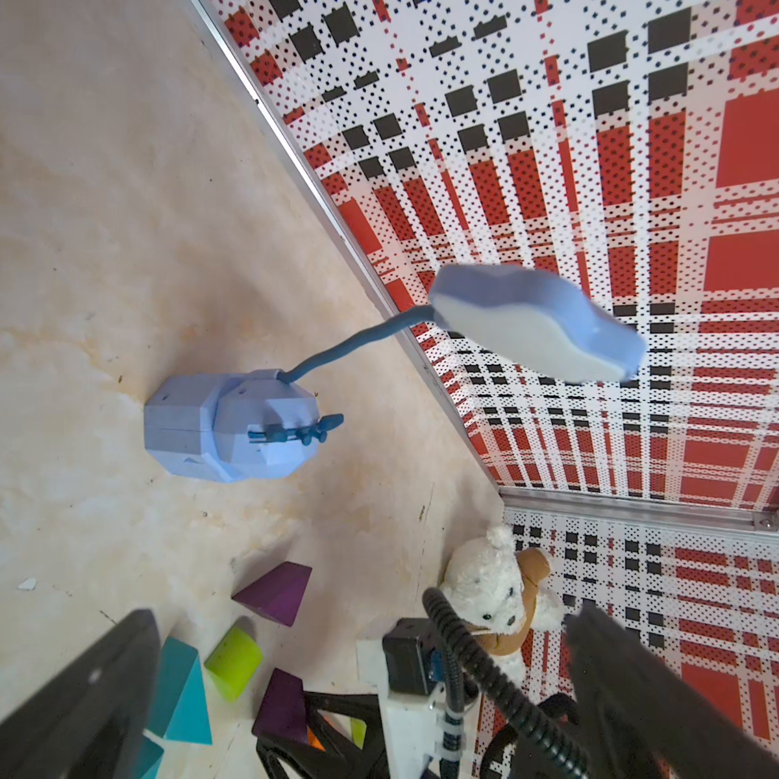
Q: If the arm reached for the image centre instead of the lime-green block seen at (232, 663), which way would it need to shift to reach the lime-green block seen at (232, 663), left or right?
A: left
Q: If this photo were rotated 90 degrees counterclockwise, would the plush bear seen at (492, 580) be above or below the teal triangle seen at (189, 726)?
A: above
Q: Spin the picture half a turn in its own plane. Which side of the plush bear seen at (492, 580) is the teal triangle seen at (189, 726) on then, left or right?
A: right
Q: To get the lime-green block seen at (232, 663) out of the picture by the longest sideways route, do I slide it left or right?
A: right
